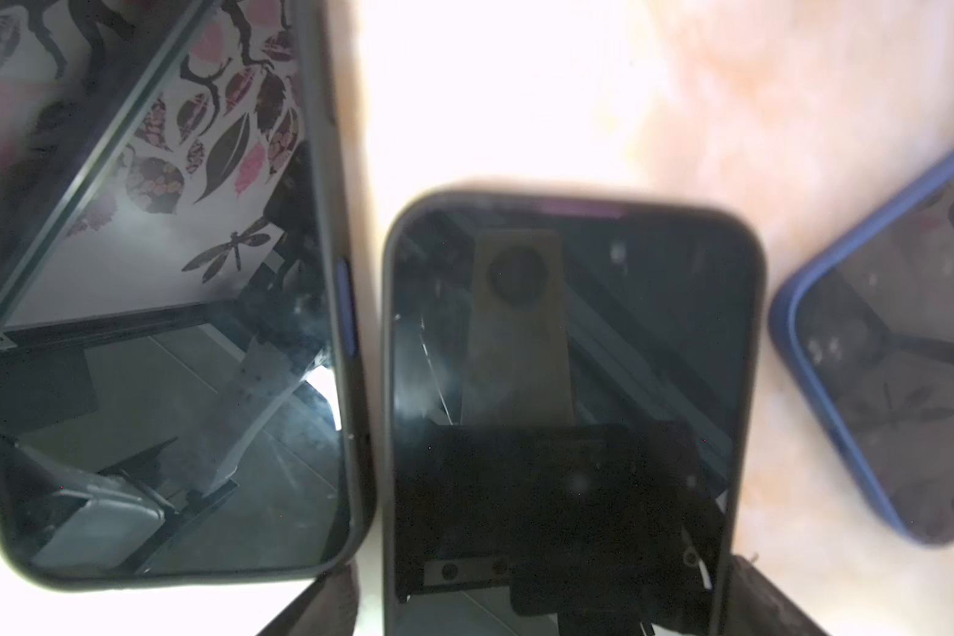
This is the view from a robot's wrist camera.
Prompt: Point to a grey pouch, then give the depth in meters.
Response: No grey pouch in view, so I can't say.

Prompt: At which pixel can you see the blue-rimmed phone, and how far away, in meters?
Response: 953,354, 0.09 meters

Prompt: Point to a grey-cased phone.
Response: 156,318

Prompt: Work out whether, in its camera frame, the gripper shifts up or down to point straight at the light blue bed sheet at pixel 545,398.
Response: I don't see the light blue bed sheet anywhere in the frame.

